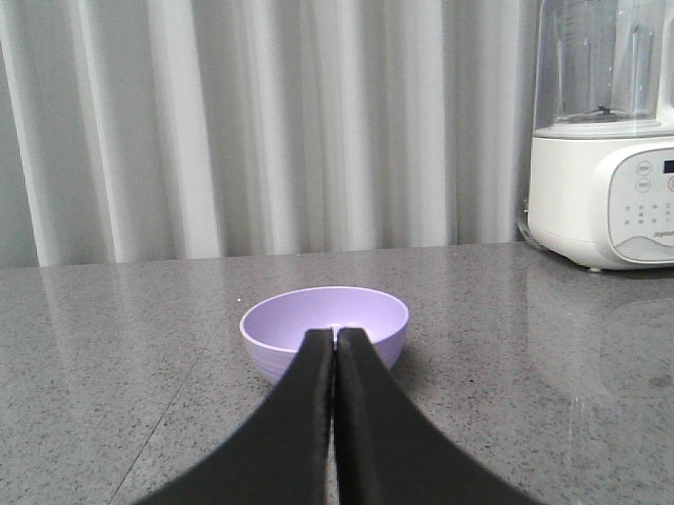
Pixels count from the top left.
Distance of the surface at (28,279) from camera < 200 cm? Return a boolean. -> True
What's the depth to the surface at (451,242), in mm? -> 839 mm.
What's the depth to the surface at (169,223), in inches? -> 34.2 in.
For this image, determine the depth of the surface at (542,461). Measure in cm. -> 32.2 cm.
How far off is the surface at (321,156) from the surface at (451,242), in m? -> 0.248 m.
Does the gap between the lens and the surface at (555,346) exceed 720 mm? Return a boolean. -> False
